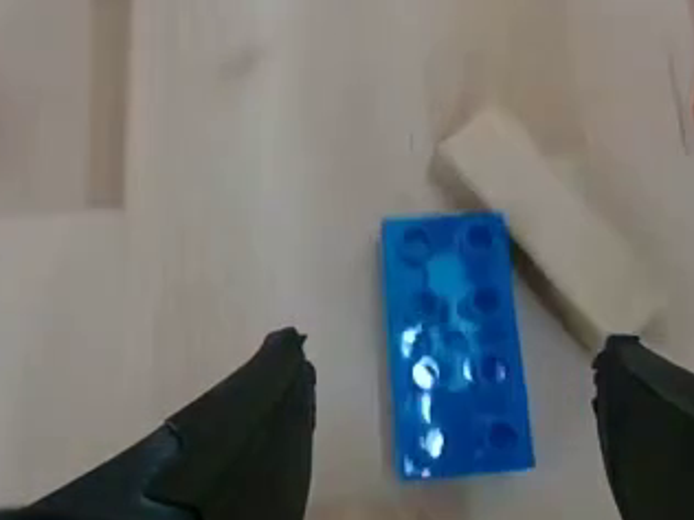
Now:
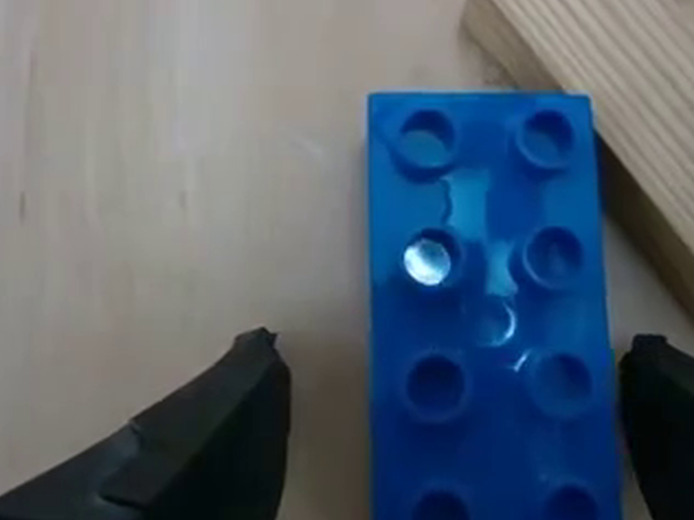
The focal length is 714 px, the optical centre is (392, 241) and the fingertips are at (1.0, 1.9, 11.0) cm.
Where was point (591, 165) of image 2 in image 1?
[505, 253]
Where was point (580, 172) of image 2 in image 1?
[499, 257]
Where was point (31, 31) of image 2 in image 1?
[178, 187]
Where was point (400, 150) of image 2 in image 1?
[402, 250]
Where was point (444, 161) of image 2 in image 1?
[425, 255]
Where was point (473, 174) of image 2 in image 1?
[440, 261]
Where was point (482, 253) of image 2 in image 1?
[446, 302]
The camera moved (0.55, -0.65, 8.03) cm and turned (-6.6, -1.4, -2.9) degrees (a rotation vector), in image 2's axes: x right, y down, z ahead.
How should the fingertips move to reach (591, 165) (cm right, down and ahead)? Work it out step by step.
Match in image 1: (505, 253)
Lens distortion: small
With the camera's turn undone = (505, 253) rotated by (6.6, 1.4, 2.9) degrees = (525, 177)
Parallax in x = 525 - 591 = -66 px
Pixels from centre = 525 - 392 = 133 px
Depth = (focal length * move right - pixels from centre * move ahead) / parallax = (714 * 0.55 - 133 * 8.03) / (-66) = (392.7 - 1067.99) / (-66) = -675.29 / (-66) = 10.2 cm
Right of the camera = (x - centre x) * depth / focal length = (591 - 392) * 10.2 / 714 = 2.8 cm
Down from the camera = (y - centre y) * depth / focal length = (165 - 241) * 10.2 / 714 = -1.1 cm
Offset = (right, down, depth) - fingertips = (2.8, -1.1, 10.2) - (1.0, 1.9, 11.0) = (1.8, -3.0, -0.8) cm
Between the fingers? no
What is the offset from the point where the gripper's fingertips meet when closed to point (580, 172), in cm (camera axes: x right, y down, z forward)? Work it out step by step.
Match in image 1: (499, 257)
Lens distortion: small
With the camera's turn undone = (499, 257) rotated by (6.6, 1.4, 2.9) degrees = (518, 180)
Parallax in x = 518 - 580 = -62 px
Pixels from centre = 518 - 392 = 126 px
Depth = (focal length * move right - pixels from centre * move ahead) / parallax = (714 * 0.55 - 126 * 8.03) / (-62) = (392.7 - 1011.78) / (-62) = -619.08 / (-62) = 10.0 cm
Right of the camera = (x - centre x) * depth / focal length = (580 - 392) * 10.0 / 714 = 2.6 cm
Down from the camera = (y - centre y) * depth / focal length = (172 - 241) * 10.0 / 714 = -1.0 cm
Offset = (right, down, depth) - fingertips = (2.6, -1.0, 10.0) - (1.0, 1.9, 11.0) = (1.6, -2.9, -1.0) cm
Between the fingers? no
